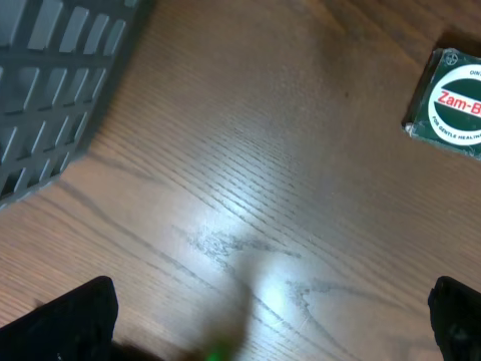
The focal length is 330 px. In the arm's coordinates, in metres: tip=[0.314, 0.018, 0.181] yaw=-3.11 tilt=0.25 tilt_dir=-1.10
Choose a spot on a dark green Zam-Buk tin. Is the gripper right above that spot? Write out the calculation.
Dark green Zam-Buk tin: pixel (473, 89)
Where the gripper would land: (293, 168)
Gap right in the image ≈ 0.125 m
Gap up in the image ≈ 0.066 m
Image right, in the arm's axes = (cos(yaw), sin(yaw)) = (cos(-3.11), sin(-3.11)) = (-1.000, -0.032)
Image up, in the arm's axes = (-sin(yaw), cos(yaw)) = (0.032, -1.000)
Move = gap right × image right + gap up × image up = 0.125 × (-1.000, -0.032) + 0.066 × (0.032, -1.000) = (-0.123, -0.070) m
Goal = tip + move = (0.314, 0.018) + (-0.123, -0.070) = (0.191, -0.052) m
Length of the move = √((-0.123)² + (-0.070)²) = 0.142 m
Lined up (within 0.02 m)? 0.142 ≥ 0.02, so no
